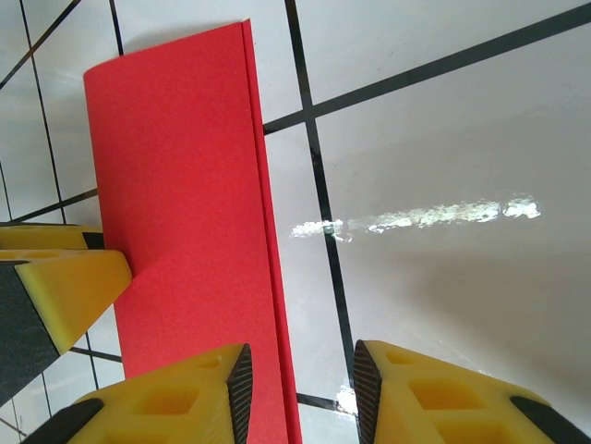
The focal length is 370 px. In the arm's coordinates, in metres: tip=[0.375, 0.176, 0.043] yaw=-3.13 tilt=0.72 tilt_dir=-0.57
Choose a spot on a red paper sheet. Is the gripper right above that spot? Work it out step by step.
Red paper sheet: pixel (175, 108)
Where the gripper would land: (359, 324)
Offset right in the picture ~ -0.075 m
Offset up in the picture ~ 0.078 m
Picture right, in the arm's axes = (cos(yaw), sin(yaw)) = (cos(-3.13), sin(-3.13)) = (-1.000, -0.012)
Picture up, in the arm's axes = (-sin(yaw), cos(yaw)) = (0.012, -1.000)
Move = offset right * picture right + offset up * picture up = -0.075 * (-1.000, -0.012) + 0.078 * (0.012, -1.000) = (0.076, -0.077) m
New position = tip + move = (0.375, 0.176) + (0.076, -0.077) = (0.451, 0.099) m
Distance to move = sqrt(0.076**2 + (-0.077)**2) = 0.108 m
Lined up (within 0.02 m)? 0.108 >= 0.02, so no
